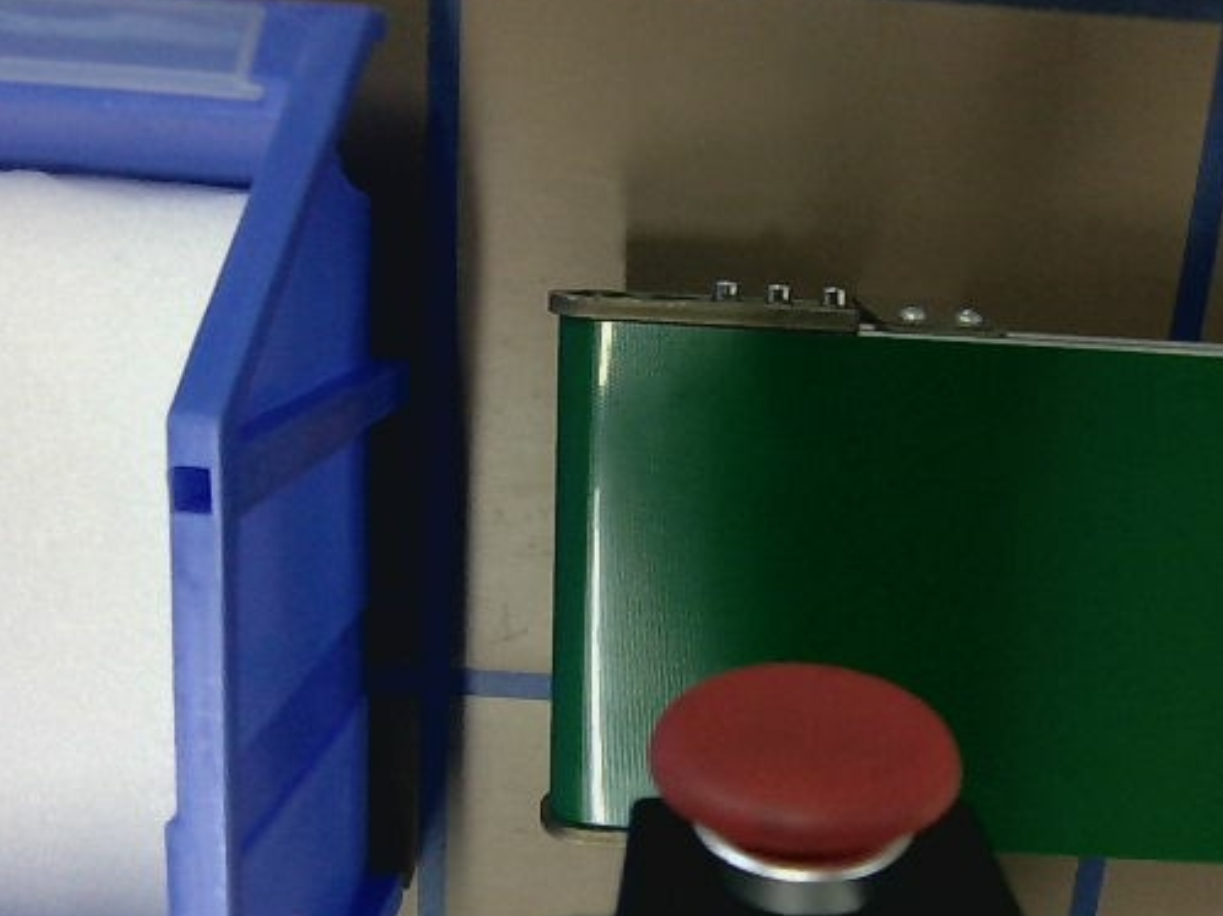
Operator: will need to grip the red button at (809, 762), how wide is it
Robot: Looks like 1.5 inches.
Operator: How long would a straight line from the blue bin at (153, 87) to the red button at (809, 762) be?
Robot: Just about 9.3 inches.
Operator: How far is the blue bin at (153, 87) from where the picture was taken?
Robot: Depth: 10.7 inches.
